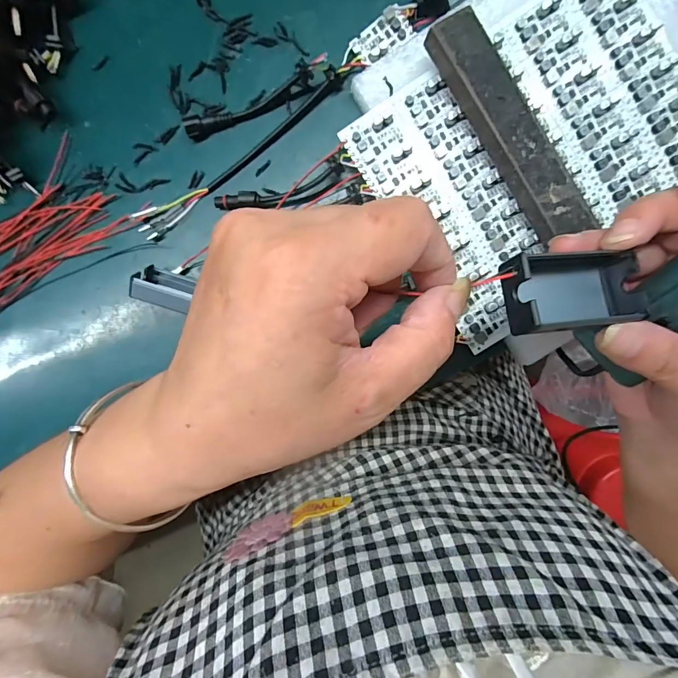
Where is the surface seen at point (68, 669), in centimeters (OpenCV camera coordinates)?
(-12.7, 15.5, 18.1)

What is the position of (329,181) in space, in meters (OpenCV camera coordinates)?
(-0.006, -0.105, 0.257)

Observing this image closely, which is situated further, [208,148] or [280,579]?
[208,148]

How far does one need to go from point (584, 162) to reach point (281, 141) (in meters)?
0.203

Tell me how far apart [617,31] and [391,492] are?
31.1 cm

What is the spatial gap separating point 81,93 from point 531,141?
0.304 m

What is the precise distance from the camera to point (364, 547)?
0.583 feet

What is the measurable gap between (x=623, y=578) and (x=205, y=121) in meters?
0.345

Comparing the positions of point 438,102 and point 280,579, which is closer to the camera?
point 280,579

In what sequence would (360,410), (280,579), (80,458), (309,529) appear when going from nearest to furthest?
(360,410) → (80,458) → (280,579) → (309,529)

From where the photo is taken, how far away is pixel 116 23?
0.265 metres

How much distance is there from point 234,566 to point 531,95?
0.325 metres

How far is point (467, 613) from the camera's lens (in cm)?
15.1

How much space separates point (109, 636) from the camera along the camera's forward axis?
203 millimetres

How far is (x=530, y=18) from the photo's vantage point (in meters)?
0.241

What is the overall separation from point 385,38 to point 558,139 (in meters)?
0.133

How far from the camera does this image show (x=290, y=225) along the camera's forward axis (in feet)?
0.352

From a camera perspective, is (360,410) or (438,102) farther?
(438,102)

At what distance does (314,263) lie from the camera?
0.097 m

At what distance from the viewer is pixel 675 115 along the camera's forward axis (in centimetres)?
24.4

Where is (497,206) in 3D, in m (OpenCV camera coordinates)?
(0.105, -0.088, 0.255)

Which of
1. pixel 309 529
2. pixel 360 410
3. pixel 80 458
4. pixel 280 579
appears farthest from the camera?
pixel 309 529

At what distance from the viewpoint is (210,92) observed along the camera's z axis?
0.881 ft
